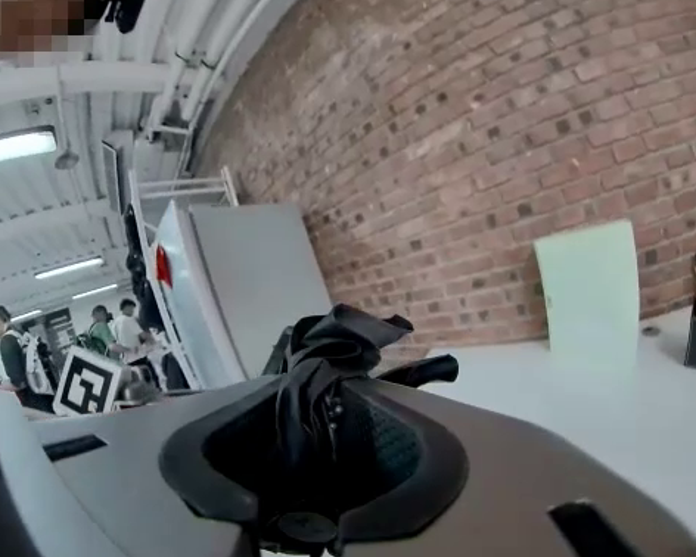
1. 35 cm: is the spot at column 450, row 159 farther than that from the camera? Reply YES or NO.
YES
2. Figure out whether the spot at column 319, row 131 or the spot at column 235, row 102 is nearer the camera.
The spot at column 319, row 131, I think.
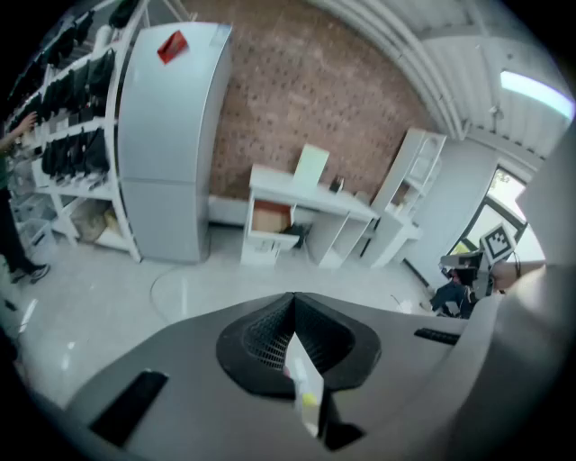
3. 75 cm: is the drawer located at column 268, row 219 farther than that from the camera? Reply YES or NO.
YES
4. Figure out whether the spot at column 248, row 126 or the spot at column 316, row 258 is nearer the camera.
The spot at column 248, row 126, I think.
